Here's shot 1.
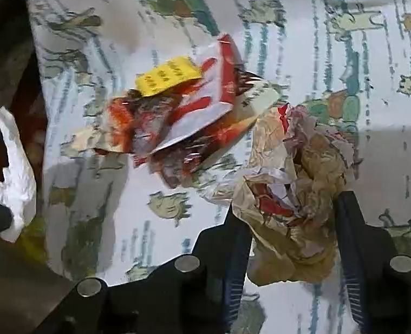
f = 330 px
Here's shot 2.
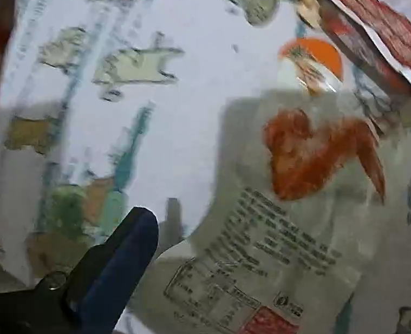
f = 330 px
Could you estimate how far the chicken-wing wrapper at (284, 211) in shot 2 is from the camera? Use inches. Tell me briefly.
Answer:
Approximately 5 inches.
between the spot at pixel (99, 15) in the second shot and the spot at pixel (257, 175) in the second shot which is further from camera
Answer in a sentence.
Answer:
The spot at pixel (99, 15) in the second shot sits farther back.
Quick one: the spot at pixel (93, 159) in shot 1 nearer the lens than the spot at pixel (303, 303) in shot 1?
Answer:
No
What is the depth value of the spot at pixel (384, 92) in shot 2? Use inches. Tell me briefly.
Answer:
Approximately 5 inches.
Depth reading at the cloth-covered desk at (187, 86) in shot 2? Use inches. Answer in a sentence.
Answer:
The depth is 6 inches.
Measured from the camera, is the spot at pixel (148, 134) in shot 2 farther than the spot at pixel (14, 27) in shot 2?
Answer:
No
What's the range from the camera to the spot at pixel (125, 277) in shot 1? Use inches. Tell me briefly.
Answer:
Estimated at 11 inches.
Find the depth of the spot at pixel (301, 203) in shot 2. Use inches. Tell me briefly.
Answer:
Maybe 5 inches.
